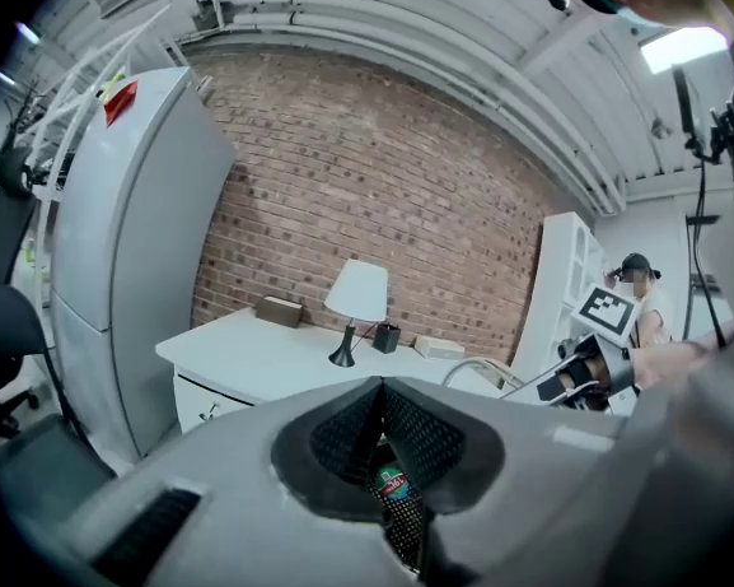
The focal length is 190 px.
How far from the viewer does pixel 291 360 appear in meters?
0.578

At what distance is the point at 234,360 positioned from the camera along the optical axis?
46.6cm

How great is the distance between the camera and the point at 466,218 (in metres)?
1.050

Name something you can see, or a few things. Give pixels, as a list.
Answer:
- mesh (405, 498)

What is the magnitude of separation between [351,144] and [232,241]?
81.6 centimetres

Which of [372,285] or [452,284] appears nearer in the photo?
[372,285]

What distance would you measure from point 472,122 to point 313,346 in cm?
175.1

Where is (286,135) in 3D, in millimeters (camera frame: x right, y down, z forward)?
(-453, -850, 830)

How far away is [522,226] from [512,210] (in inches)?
5.95

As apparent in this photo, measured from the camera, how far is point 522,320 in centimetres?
122.5

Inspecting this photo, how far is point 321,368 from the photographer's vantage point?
588 millimetres

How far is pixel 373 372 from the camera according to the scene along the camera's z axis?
654mm

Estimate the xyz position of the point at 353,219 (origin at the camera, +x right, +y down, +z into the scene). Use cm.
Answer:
(-7.5, -38.0, 95.0)

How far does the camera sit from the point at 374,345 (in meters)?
0.895

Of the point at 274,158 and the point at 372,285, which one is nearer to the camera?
the point at 372,285

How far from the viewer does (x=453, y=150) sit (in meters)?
0.983

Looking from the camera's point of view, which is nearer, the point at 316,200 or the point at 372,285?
the point at 372,285

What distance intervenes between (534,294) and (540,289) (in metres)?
0.054
